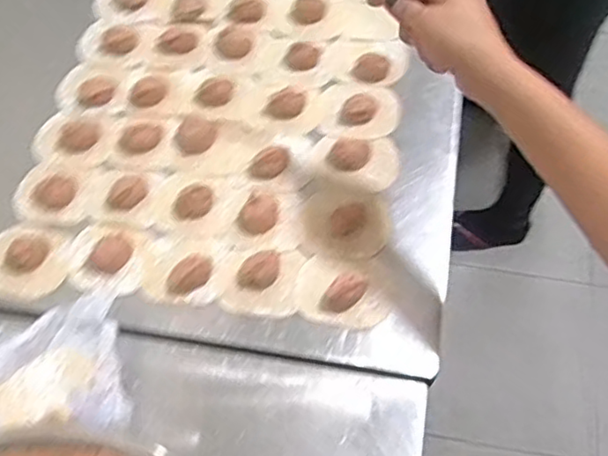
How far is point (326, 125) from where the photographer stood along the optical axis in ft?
2.28

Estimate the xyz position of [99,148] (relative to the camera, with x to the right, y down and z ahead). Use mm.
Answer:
(-217, -85, 677)

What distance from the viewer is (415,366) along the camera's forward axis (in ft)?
1.87

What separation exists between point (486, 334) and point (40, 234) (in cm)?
101.2

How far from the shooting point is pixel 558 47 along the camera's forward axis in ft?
4.77

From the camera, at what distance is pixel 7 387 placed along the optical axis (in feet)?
1.68

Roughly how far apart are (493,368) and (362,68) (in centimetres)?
86.3

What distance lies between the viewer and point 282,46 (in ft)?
2.43

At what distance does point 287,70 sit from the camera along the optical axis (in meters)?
0.73

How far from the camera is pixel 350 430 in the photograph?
54.8 cm

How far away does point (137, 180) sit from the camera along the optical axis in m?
0.65

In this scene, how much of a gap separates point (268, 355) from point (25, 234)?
27.1cm

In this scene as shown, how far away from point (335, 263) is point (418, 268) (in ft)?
0.26

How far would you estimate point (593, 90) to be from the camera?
5.725 ft

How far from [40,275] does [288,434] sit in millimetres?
280

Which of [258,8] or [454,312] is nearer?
[258,8]

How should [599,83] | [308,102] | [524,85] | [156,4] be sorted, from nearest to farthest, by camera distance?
1. [524,85]
2. [308,102]
3. [156,4]
4. [599,83]

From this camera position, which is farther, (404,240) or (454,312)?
(454,312)

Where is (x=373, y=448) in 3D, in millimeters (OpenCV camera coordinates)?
(59, 187, 541)

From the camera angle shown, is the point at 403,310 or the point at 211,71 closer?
the point at 403,310

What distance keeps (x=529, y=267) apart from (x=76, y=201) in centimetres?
115.9

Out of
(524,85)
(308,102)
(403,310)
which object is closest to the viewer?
(524,85)

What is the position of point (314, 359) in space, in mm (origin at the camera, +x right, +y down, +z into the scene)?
(9, 119, 574)
